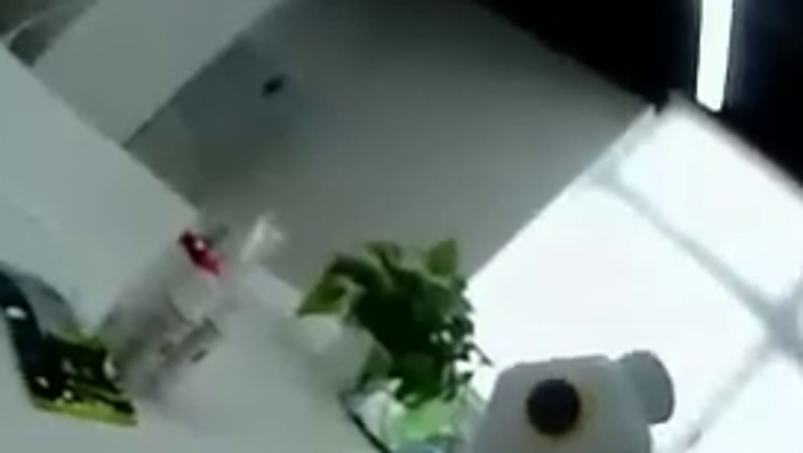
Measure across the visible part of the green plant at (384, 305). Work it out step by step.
Actual span ≈ 37.2 cm
Edges: (371, 244), (407, 404)
Span in the image = √((407 − 371)² + (404 − 244)²) = 164 px
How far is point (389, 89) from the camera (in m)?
3.34
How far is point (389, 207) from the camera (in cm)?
305.7
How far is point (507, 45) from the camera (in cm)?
327.1
